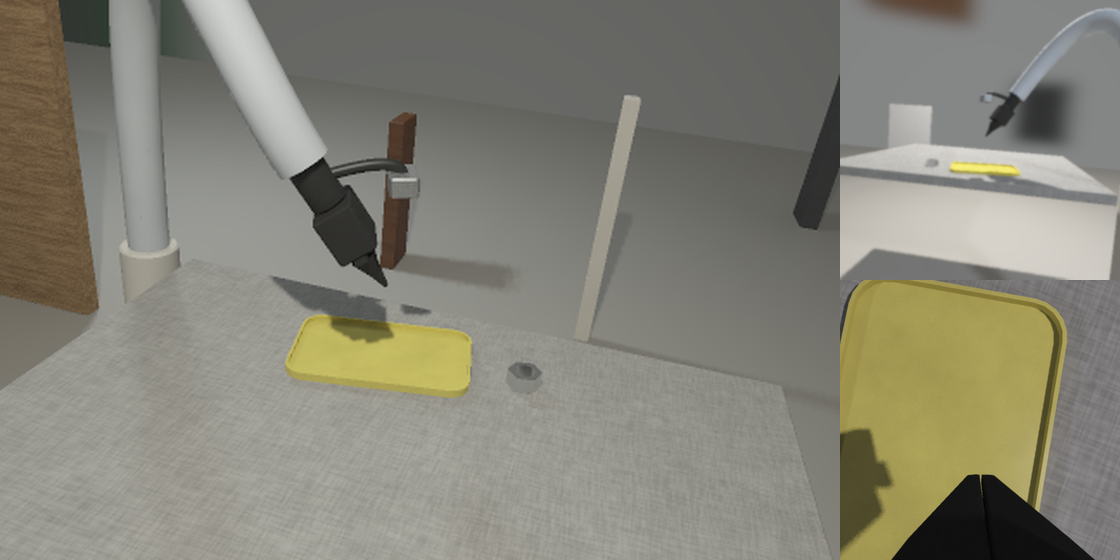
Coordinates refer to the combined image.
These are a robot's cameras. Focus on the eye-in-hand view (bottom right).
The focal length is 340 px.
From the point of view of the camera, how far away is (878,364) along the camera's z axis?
0.225m

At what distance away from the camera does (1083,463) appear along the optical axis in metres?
0.237

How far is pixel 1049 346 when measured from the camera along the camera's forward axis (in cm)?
23.7

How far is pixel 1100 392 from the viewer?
242 mm

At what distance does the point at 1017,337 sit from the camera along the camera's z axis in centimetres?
23.6

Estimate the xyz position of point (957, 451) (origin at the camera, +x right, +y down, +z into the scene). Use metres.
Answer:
(-0.015, 0.021, 0.227)

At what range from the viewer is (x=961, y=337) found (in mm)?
232

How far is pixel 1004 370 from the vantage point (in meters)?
0.233

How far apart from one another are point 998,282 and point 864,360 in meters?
0.108

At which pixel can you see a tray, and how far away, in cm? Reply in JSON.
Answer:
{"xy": [929, 410], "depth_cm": 22.7}

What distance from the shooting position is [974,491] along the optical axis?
105 mm

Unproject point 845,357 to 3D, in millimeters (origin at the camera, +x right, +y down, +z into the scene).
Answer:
(-91, -43, 223)
